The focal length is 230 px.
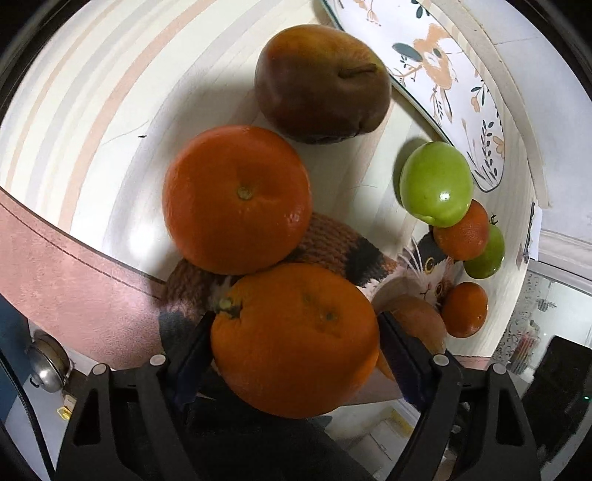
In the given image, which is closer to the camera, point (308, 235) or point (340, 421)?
point (308, 235)

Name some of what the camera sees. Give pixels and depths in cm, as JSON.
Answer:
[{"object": "orange", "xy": [296, 340], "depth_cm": 7.1}, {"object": "brown pear", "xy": [321, 83], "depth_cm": 6.4}]

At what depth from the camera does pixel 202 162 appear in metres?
0.065

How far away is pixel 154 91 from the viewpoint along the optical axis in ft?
0.268

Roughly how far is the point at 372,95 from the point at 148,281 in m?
0.142

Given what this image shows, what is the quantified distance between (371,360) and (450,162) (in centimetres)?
11.6

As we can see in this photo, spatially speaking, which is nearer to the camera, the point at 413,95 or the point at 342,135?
the point at 342,135

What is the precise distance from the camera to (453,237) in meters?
0.140

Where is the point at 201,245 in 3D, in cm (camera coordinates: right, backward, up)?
(-3.3, -7.4, 0.2)

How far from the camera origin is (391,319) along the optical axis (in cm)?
9.5

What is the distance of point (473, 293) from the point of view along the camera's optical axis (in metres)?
0.174

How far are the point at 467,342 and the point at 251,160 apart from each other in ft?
1.334

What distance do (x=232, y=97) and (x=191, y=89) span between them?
0.024 m

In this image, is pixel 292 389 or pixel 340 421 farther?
pixel 340 421

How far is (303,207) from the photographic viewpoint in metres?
0.081

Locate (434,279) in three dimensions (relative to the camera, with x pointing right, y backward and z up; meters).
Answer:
(0.133, -0.189, -0.028)

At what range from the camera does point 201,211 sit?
69mm

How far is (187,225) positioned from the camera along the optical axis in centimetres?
7.1
